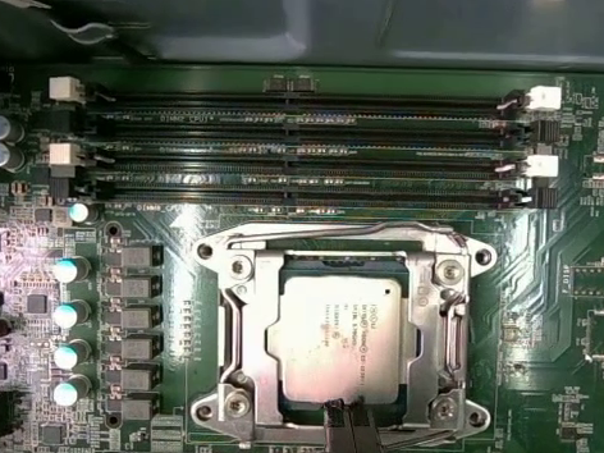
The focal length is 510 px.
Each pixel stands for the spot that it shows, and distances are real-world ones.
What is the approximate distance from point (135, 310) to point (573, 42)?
0.160 metres

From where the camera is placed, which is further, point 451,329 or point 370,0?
point 451,329

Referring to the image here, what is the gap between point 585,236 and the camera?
168 millimetres

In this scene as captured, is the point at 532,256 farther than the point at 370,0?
Yes

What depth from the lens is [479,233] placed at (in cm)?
16.9

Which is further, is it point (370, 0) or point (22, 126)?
point (22, 126)

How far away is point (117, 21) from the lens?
0.154 metres

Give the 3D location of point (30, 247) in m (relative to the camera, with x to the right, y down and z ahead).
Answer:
(-0.094, 0.007, 0.177)

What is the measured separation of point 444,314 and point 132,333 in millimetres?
106

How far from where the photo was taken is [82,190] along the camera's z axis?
163mm

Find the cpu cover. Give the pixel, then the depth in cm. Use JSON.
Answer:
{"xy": [440, 321], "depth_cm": 16.3}

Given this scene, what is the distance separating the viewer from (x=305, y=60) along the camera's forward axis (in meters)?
0.171

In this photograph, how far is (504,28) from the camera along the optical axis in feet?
0.465

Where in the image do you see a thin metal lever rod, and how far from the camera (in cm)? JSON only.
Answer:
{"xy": [337, 233], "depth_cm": 16.9}

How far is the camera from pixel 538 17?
13.4cm

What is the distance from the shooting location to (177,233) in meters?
0.174

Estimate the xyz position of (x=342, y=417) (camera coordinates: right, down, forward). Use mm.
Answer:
(13, 59, 154)

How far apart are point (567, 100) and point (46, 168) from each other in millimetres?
178

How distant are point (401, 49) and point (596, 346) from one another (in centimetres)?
11.9
